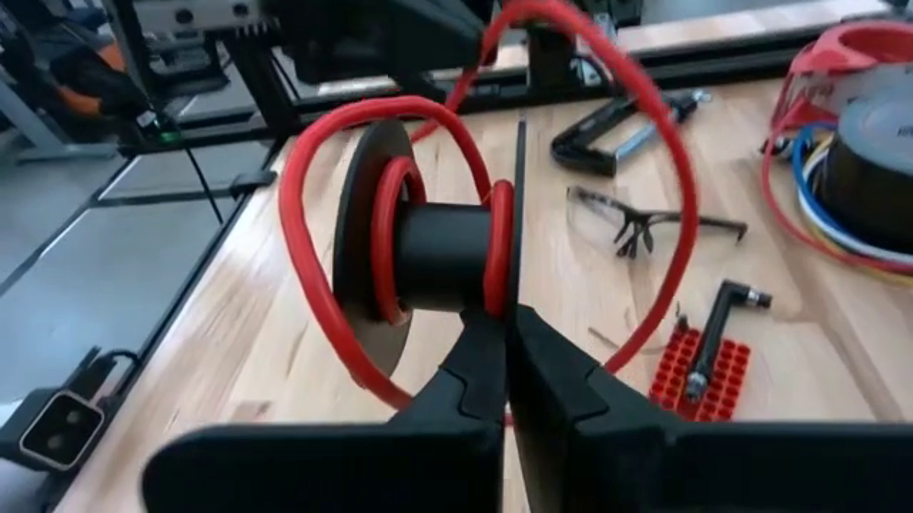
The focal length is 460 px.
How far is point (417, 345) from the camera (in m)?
0.356
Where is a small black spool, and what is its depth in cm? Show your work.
Pixel: (866, 180)
Edges: (866, 97), (866, 241)
Apparent span = 241 − 97 = 144 px
True span ≈ 10.6 cm
Depth = focal length × true span / apparent span = 460 × 10.6 / 144 = 33.9 cm
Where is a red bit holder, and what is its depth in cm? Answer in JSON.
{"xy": [715, 408], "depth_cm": 26.7}
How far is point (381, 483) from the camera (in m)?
0.035
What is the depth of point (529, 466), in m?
0.080
